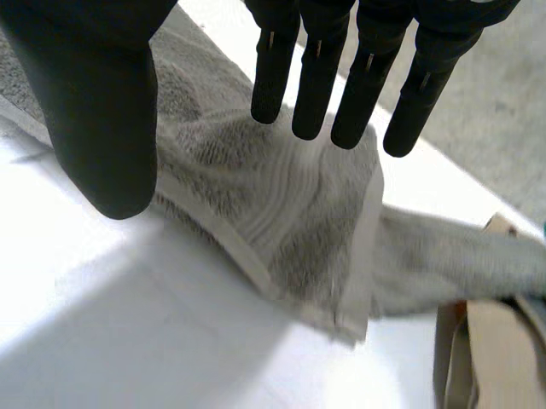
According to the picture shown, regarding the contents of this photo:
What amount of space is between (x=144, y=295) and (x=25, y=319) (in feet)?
0.140

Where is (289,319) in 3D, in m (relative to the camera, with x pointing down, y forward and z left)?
(0.061, 0.173, -0.010)

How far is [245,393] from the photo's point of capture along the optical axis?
138 mm

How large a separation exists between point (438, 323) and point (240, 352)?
15.2 centimetres

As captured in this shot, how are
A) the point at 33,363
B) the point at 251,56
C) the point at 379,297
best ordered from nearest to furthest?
the point at 33,363, the point at 379,297, the point at 251,56

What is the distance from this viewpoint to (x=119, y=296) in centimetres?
14.1

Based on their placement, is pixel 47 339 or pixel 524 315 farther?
pixel 524 315

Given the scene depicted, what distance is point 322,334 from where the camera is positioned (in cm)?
17.7

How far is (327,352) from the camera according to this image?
6.72 inches

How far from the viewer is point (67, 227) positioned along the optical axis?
151 mm

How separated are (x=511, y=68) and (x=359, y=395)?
1.765ft

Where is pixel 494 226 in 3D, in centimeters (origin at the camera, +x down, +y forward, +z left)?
(2.4, 32.9, -22.2)

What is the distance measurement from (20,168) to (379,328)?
0.210 m

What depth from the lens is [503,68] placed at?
494mm

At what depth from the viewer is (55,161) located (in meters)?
0.168

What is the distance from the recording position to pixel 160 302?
0.147 metres

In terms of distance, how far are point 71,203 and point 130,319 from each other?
0.064 meters

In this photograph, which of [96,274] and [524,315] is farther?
[524,315]

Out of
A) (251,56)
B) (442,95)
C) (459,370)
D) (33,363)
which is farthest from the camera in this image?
(442,95)

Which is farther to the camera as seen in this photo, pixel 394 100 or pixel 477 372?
pixel 394 100

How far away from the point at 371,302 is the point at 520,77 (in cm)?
48.3

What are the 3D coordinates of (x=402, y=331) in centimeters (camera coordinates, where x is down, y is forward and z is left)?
(8.1, 20.7, -8.2)

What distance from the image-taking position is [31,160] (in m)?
0.165
